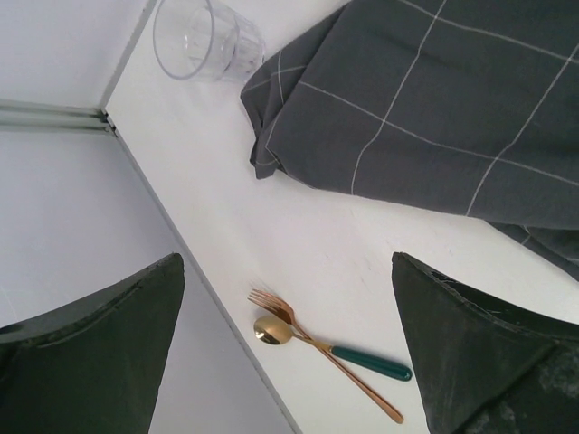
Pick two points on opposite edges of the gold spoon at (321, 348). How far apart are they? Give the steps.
Physical size ≈ 17.8 cm
Edge pixels: (254, 323), (406, 381)
Apparent size = √((406 - 254)² + (381 - 323)²) = 163 px
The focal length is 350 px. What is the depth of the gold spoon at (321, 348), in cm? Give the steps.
Distance from the camera = focal length × physical size / apparent size = 350 × 17.8 / 163 = 38.2 cm
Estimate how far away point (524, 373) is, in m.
0.07
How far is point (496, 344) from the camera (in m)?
0.07
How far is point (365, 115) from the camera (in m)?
0.31
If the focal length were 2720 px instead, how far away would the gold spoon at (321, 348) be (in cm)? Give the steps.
Distance from the camera = focal length × physical size / apparent size = 2720 × 17.8 / 163 = 297.0 cm
